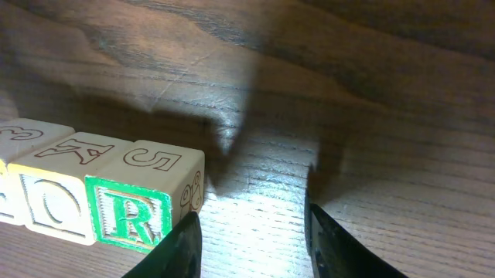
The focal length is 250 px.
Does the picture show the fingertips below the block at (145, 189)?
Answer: Yes.
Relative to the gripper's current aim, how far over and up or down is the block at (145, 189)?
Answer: Left 0.030 m, then up 0.025 m.
